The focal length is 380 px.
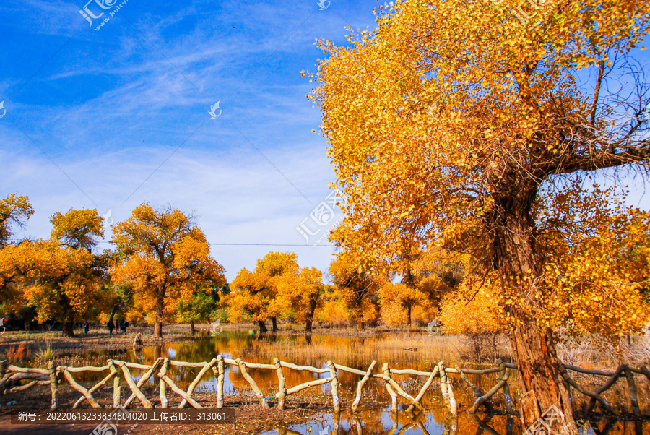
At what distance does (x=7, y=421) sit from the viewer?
9.10m

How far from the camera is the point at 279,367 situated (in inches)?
425

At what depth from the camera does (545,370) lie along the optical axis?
25.8ft

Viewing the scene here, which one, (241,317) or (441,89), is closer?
(441,89)

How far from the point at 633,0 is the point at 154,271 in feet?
118

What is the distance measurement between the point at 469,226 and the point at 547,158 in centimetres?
242

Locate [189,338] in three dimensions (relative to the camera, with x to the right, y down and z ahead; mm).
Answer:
(-13559, 12113, 38344)

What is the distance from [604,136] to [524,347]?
4495mm

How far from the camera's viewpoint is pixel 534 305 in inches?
301

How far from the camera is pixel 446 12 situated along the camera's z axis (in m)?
8.53

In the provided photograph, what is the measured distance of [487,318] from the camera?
57.6 feet

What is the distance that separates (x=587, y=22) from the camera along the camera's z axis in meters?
7.44

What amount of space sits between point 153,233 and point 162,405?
29.0 meters

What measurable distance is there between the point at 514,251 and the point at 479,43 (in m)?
4.53

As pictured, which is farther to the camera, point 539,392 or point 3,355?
point 3,355

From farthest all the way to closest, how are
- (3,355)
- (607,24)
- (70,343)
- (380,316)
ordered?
(380,316) > (70,343) > (3,355) > (607,24)

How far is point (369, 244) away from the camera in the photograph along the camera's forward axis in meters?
8.10

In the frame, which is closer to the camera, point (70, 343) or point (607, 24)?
point (607, 24)

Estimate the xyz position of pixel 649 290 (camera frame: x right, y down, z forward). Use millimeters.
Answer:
(8955, 2022, 10562)

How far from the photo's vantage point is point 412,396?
39.0 feet

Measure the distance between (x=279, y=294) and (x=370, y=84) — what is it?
39139 millimetres

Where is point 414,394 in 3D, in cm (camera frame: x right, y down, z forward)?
(302, 592, 1284)

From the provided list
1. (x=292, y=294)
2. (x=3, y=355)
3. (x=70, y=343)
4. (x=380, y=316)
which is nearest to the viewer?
(x=3, y=355)
